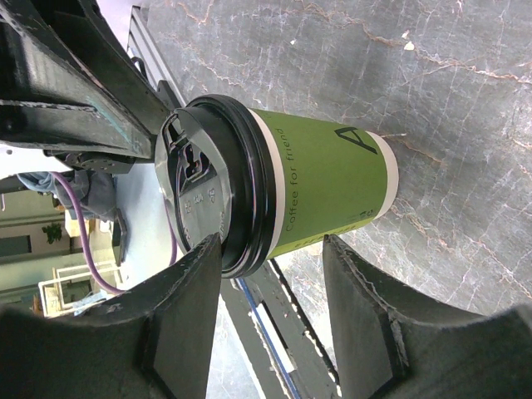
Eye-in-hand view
> How far must the jaws travel forward to reach the level of the black lid seen at (213, 174)?
0.025 m forward.
> Is the black lid seen at (213, 174) found on the right side of the jaws from the camera's view? Reply YES or NO.
NO
